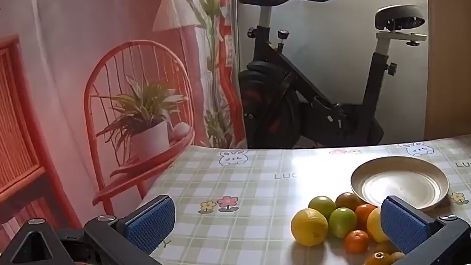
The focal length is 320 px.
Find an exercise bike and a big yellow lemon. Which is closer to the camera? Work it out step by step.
Exercise bike: at (272, 85), depth: about 149.0 cm
Big yellow lemon: at (307, 225), depth: about 44.5 cm
Comparison: 44.5 < 149.0
Closer: big yellow lemon
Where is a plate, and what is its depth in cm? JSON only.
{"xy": [415, 180], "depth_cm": 58.3}
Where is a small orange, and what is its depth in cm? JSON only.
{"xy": [358, 238], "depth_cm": 42.8}
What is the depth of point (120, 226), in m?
0.097
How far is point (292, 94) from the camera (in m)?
1.461
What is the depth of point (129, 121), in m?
0.780
